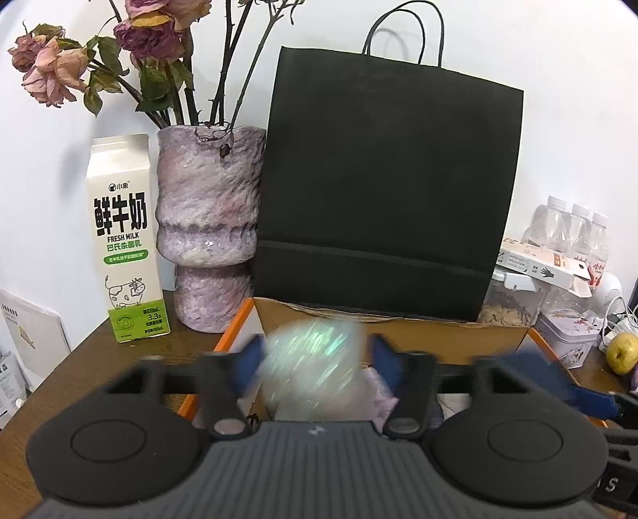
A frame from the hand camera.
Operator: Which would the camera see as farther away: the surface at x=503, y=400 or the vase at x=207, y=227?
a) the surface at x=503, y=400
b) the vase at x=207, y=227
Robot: b
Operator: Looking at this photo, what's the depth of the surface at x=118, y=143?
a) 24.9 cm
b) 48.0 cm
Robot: a
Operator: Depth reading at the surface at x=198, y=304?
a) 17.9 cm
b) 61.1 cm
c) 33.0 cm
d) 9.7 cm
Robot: c
